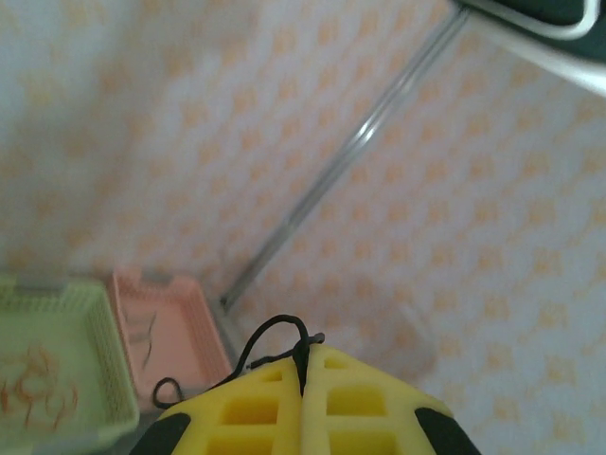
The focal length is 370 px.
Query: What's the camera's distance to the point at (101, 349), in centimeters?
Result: 68.1 cm
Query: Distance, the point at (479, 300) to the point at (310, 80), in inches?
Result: 21.7 in
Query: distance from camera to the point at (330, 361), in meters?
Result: 0.084 m
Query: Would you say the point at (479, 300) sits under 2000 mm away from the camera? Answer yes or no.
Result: yes
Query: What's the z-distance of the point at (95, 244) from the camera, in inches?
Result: 28.3 in
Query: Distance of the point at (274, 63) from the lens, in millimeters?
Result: 662 mm
